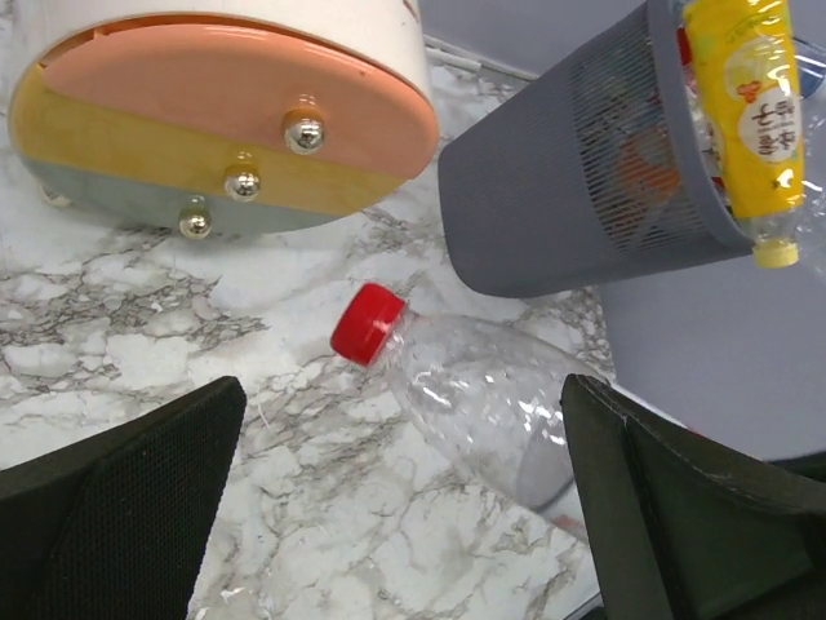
[INFO] remaining stroke from fingertips to the bin at 523,208: 0.358 m
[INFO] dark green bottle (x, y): no dark green bottle in view
[INFO] hand lateral shift for the yellow bottle at 754,105: right by 0.250 m
